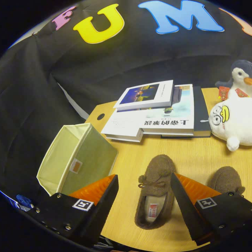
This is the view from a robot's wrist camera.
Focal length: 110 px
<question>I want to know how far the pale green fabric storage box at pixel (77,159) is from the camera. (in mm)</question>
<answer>266</answer>
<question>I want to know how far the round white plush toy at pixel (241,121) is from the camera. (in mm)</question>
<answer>165</answer>
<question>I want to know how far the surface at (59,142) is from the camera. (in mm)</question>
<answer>396</answer>
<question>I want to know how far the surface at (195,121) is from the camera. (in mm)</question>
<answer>300</answer>
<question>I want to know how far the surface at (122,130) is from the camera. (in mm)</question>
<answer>388</answer>
